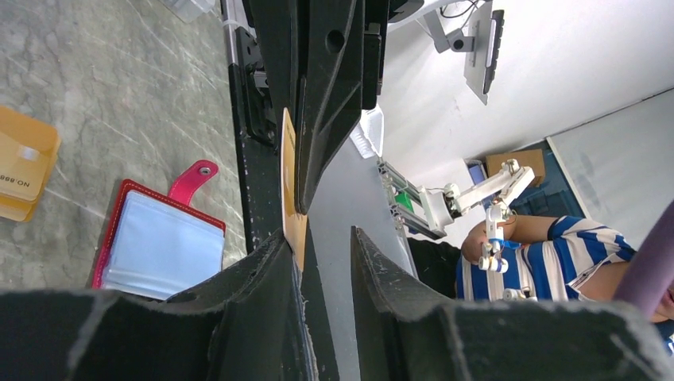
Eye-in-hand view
[INFO] foreground pick, pixel 416,228 vs pixel 591,16: Pixel 416,228
[INFO] pixel 493,21 depth value: 0.611 m
[INFO] lens-to-pixel 249,290 distance: 0.079 m
[INFO] pixel 216,209 depth from viewpoint: 0.348 m
